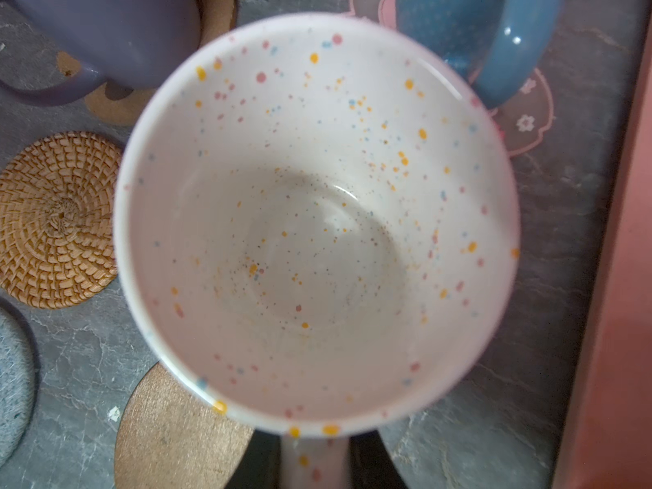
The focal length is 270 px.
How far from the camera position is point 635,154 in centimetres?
15.4

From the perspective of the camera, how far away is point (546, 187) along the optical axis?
0.164m

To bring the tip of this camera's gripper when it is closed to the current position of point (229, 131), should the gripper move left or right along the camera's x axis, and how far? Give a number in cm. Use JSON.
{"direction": "left", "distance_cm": 2.2}

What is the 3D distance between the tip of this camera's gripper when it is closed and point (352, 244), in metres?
0.058

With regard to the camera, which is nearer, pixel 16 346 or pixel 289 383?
pixel 289 383

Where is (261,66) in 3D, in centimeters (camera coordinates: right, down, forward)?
(-1.7, -4.3, 6.9)

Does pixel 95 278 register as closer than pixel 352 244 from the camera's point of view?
No

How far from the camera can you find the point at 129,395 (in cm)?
15.6

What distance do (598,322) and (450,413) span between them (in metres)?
0.083

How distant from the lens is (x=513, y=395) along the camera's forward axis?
0.498ft

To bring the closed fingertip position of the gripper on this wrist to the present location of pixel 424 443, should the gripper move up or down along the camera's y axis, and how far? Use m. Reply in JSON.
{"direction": "down", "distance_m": 0.049}

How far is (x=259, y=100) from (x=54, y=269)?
17.9cm

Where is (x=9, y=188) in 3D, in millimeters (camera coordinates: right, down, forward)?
(-209, -34, 167)

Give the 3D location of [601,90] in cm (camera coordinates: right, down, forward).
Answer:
(16.1, -8.5, 17.0)

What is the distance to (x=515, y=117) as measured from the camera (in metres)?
0.167

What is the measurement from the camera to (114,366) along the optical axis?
0.158 m

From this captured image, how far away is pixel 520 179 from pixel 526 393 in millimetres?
109

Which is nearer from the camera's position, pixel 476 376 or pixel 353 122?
pixel 353 122

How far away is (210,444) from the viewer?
0.464 feet

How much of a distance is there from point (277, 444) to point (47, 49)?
28.8cm

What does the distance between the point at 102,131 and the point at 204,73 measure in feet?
0.561

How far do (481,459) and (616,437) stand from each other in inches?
2.54

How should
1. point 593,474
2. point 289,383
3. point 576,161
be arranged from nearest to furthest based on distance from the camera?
point 289,383
point 593,474
point 576,161

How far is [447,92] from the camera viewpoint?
0.067m

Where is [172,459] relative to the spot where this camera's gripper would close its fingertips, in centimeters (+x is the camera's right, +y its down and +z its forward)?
(-7.3, 5.7, 4.6)

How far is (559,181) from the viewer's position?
16.4 cm

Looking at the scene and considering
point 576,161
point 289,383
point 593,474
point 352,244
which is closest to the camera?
point 289,383
